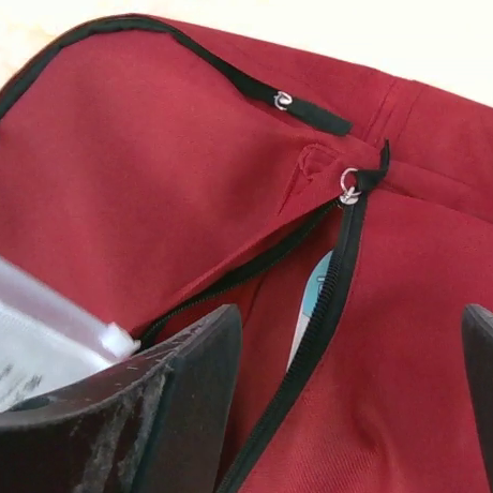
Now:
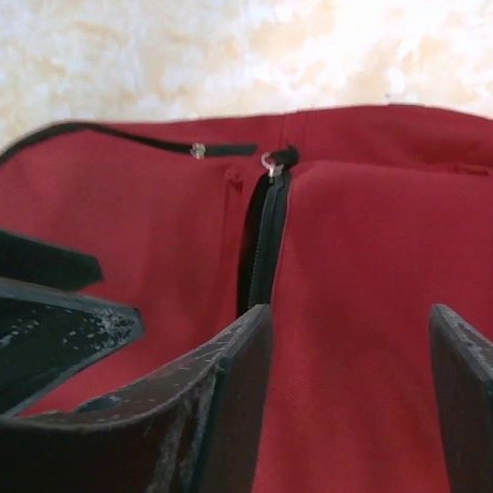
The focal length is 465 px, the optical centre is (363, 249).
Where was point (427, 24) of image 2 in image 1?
out of view
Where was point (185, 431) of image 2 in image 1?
on the gripper
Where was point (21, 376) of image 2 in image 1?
moved
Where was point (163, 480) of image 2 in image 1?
on the gripper
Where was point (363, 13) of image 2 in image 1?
out of view
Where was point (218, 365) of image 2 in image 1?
on the gripper
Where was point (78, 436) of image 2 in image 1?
on the gripper
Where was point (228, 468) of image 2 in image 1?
on the gripper
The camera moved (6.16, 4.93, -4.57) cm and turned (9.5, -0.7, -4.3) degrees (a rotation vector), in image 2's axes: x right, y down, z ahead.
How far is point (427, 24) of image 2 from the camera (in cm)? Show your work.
In image 1: out of view, so can't triangulate
Depth by eye ~ 39.4 cm
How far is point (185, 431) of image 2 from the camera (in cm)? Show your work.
In image 1: it moves with the camera, so can't triangulate
Depth by eye ~ 7.3 cm
